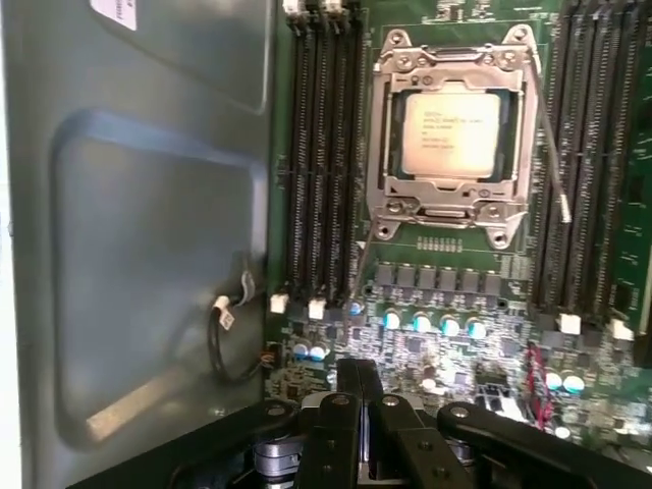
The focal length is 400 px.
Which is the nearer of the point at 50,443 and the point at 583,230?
the point at 50,443

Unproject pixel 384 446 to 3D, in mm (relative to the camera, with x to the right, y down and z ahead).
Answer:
(14, 48, 98)

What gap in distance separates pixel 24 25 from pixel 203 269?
0.101 meters

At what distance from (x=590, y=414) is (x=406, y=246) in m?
0.119

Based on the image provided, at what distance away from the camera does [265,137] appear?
0.682 ft

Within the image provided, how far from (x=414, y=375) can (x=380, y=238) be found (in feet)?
0.241

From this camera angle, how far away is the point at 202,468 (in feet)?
0.283

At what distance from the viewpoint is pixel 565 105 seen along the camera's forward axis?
0.588 feet

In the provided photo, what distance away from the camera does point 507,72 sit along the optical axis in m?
0.179

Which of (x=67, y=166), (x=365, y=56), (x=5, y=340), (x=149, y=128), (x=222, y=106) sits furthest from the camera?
(x=365, y=56)

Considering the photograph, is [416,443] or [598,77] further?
[598,77]

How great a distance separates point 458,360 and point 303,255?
0.096 meters

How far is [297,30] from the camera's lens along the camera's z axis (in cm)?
19.8

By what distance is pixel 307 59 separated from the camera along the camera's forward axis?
0.662 ft

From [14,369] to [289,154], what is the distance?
0.515 feet

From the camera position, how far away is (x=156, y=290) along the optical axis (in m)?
0.139

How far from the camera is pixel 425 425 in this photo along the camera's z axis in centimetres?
10.4

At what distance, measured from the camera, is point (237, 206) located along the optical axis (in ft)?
0.640

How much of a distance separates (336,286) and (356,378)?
0.252ft

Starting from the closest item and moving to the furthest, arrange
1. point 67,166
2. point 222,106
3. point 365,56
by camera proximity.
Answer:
1. point 67,166
2. point 222,106
3. point 365,56

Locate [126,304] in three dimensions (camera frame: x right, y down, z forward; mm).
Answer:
(-63, 17, 125)

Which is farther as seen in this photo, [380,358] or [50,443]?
[380,358]

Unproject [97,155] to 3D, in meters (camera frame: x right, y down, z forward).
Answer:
(-0.062, -0.026, 0.108)
